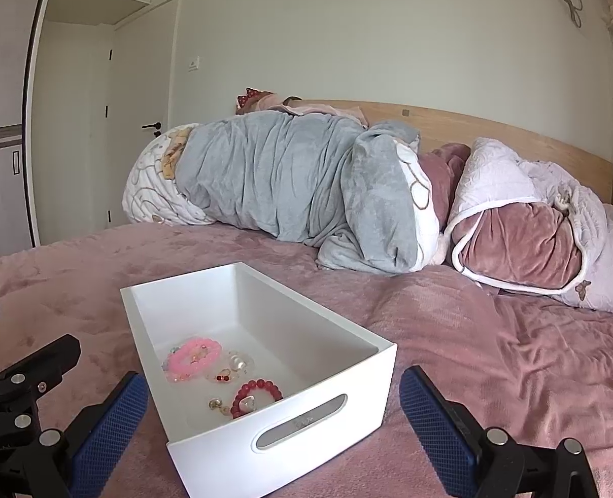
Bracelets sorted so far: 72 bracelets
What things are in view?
Bed, bedding, headboard, white box, bracelets, door, gripper
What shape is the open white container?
Rectangular, with an open top
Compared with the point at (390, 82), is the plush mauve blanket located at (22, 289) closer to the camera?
yes
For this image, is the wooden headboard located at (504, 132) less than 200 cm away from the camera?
yes
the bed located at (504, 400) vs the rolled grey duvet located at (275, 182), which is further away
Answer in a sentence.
Ranking the bed located at (504, 400) and the rolled grey duvet located at (275, 182) by depth, the farther comes out as the rolled grey duvet.
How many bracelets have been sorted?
So far, 72 bracelets have been sorted.
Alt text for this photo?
A robot gripper faces an open white box of bracelets on a bed with a mauve cover.
